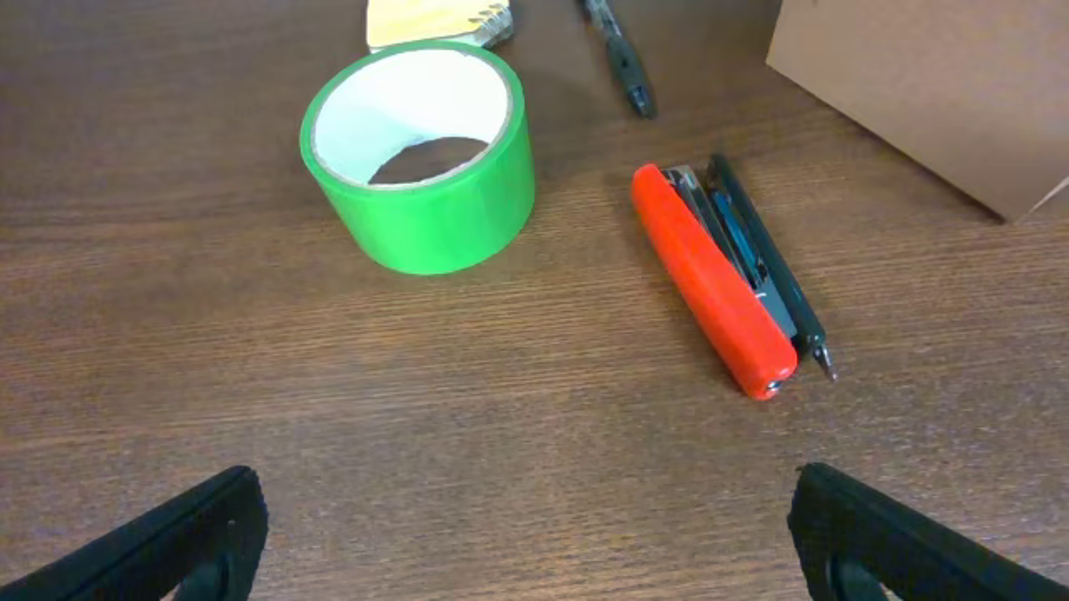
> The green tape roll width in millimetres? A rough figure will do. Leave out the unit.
80
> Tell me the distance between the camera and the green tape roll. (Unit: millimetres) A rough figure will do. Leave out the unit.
246
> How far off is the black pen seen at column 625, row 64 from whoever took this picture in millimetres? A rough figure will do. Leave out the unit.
281
